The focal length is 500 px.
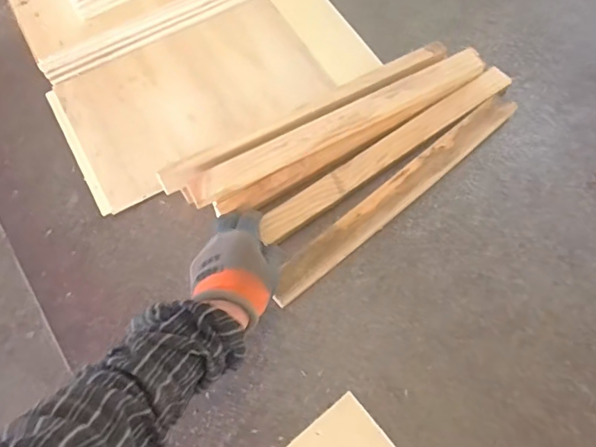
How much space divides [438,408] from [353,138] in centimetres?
35.1

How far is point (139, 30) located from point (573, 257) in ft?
2.257

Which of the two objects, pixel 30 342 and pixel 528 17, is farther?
pixel 30 342

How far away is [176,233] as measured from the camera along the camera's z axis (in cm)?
66.5

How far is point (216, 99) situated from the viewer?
0.736m

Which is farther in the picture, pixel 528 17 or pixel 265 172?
pixel 528 17

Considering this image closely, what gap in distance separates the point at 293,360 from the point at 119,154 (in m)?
0.367

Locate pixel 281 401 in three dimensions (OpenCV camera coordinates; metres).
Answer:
(-0.019, 0.205, 0.572)

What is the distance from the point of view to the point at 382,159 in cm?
68.0

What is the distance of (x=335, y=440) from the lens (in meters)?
0.530

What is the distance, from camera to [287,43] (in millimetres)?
774

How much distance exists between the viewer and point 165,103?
0.726m

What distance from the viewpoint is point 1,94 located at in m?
0.767

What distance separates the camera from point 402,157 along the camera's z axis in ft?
2.238

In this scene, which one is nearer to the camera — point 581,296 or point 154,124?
point 581,296

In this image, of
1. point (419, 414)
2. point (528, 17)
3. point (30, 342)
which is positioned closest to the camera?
point (419, 414)

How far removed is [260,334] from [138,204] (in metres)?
0.246

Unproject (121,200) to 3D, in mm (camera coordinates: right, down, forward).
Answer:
(-231, -30, 654)

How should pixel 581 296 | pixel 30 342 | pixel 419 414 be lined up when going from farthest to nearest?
pixel 30 342
pixel 581 296
pixel 419 414

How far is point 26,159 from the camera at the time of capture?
718mm

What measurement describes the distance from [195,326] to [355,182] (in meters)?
0.308

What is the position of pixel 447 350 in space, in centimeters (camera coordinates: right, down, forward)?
(17.9, 15.3, 59.8)

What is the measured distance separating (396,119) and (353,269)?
22.0cm
